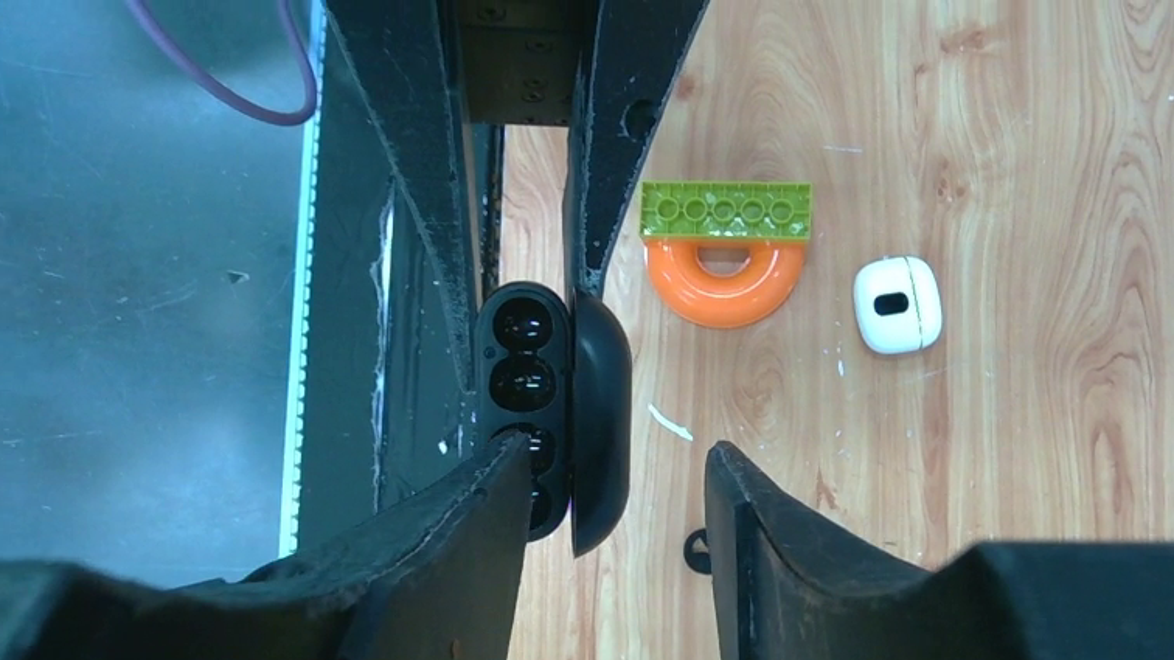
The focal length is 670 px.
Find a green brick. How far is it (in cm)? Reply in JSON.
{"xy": [738, 210], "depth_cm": 37.8}
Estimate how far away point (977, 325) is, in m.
0.39
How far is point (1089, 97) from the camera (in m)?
0.39
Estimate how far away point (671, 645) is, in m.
0.40
